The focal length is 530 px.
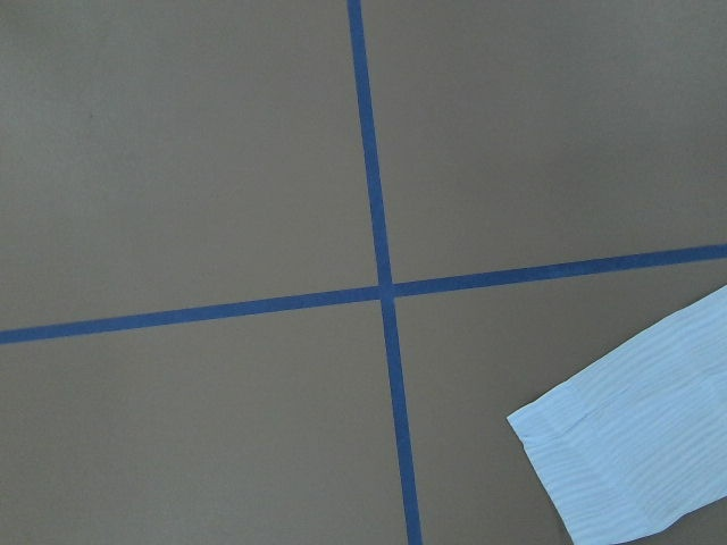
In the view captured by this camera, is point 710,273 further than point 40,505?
No

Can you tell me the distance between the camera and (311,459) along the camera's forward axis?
37.5cm

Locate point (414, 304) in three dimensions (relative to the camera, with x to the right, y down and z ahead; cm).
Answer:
(3.6, 2.1, 37.6)

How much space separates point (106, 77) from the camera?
1.321 feet

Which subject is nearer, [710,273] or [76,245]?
[710,273]

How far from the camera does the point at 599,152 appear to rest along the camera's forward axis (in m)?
0.37

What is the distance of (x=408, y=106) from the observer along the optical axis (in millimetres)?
385

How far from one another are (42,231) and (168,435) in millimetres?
182

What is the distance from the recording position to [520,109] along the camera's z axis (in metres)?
0.38

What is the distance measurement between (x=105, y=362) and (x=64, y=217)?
0.11m

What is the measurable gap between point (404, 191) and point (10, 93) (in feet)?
1.03

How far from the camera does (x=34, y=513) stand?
0.39 m

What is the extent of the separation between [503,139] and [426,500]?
0.26m

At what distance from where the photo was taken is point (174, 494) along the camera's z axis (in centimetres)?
38.1

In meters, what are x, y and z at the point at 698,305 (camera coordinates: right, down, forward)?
(0.229, 0.021, 0.361)

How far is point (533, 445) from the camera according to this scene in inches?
14.35

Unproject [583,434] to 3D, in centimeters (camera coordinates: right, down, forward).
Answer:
(15.0, 10.9, 36.2)

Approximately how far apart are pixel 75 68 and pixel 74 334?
20.3cm

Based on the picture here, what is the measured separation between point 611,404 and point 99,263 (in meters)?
0.38

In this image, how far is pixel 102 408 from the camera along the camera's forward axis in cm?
38.9
